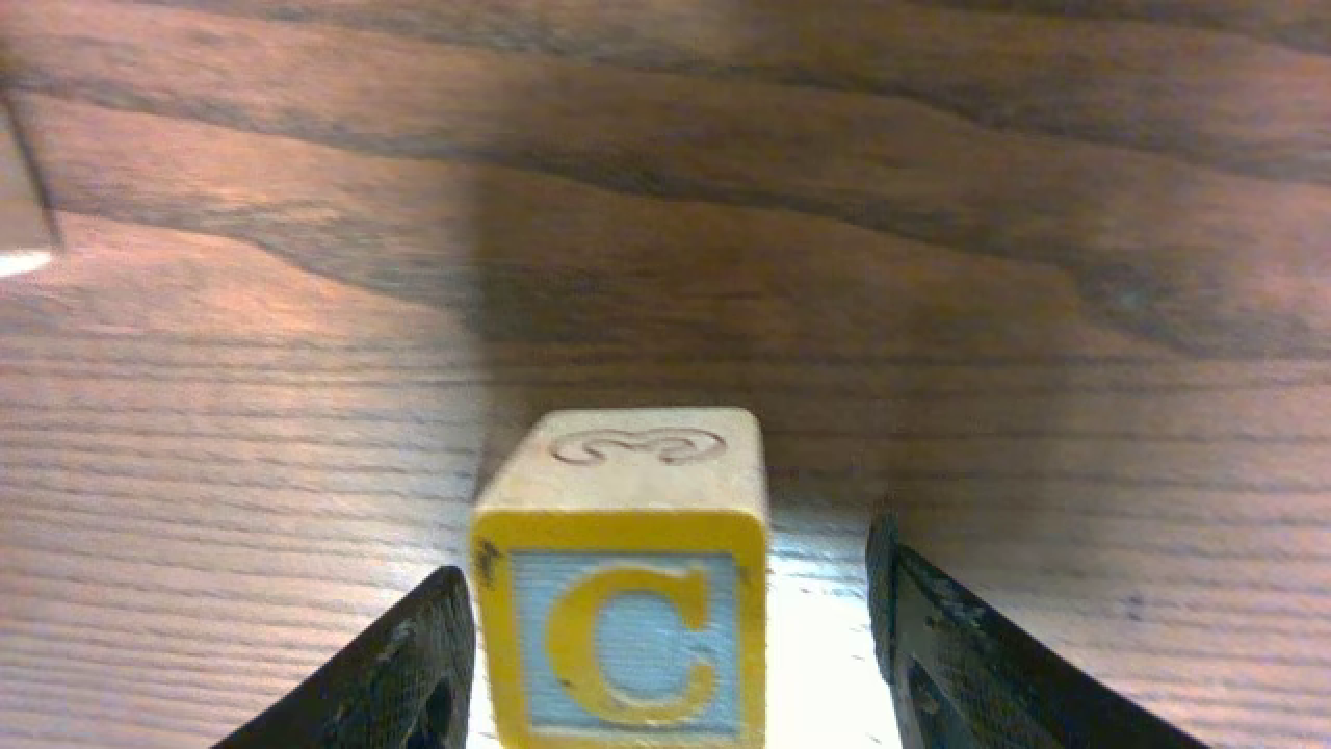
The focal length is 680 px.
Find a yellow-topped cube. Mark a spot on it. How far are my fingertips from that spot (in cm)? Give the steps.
Where the fingertips would meet: at (657, 619), depth: about 9.5 cm
Yellow-topped cube: at (620, 510), depth: about 6.5 cm
Forward = object depth - fingertip depth = 6.5 - 9.5 = -3.0 cm
Right of the fingertips: about -0.3 cm
Down from the fingertips: about -2.1 cm
Total distance = sqrt(forward^2 + right^2 + down^2) = sqrt((-3.0)^2 + (-0.3)^2 + (-2.1)^2) = 3.7 cm
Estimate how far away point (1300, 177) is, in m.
0.077
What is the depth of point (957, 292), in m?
0.085
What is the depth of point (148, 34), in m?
0.087
